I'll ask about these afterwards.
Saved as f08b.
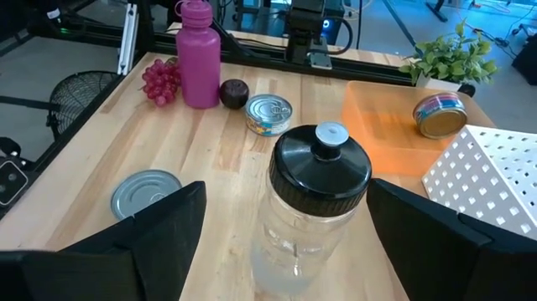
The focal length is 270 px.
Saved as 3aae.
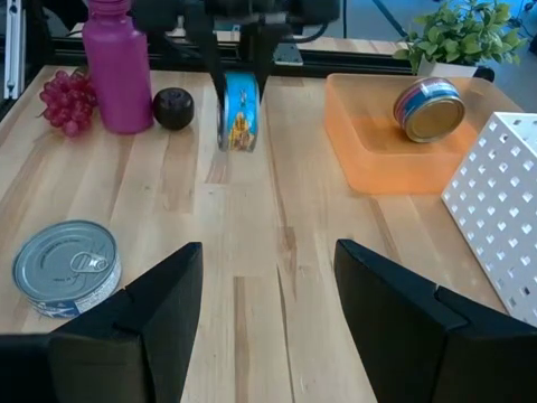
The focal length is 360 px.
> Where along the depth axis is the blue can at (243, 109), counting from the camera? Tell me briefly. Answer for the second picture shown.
The blue can at (243, 109) sits 34.9 cm from the camera.
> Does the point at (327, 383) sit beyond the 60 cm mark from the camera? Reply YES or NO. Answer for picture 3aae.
NO
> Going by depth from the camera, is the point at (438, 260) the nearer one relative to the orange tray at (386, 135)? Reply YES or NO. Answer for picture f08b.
YES
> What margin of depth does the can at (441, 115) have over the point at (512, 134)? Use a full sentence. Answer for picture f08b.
Subtracting the depth of the point at (512, 134) from that of the can at (441, 115) gives 12.3 cm.
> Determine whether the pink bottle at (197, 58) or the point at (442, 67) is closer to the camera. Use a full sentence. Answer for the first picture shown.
Depth-wise, of the pink bottle at (197, 58) and the point at (442, 67), the nearer is the pink bottle at (197, 58).
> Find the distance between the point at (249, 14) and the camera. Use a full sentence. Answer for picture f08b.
Relative to the camera, the point at (249, 14) sits at a depth of 291.5 cm.
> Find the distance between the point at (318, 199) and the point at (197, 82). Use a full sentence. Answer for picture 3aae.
The estimated distance from the point at (197, 82) to the point at (318, 199) is 31.2 cm.
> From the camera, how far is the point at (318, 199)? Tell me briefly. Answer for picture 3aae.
The point at (318, 199) sits 43.8 cm from the camera.
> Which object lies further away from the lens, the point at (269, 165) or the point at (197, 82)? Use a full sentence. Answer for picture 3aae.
Of the point at (269, 165) and the point at (197, 82), the more remote from the camera is the point at (197, 82).
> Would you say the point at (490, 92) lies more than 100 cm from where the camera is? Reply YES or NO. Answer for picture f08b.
YES
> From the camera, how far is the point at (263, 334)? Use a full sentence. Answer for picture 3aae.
The camera sees the point at (263, 334) at a depth of 31.4 cm.
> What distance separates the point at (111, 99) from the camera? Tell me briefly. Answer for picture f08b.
The depth at the point at (111, 99) is 51.3 cm.
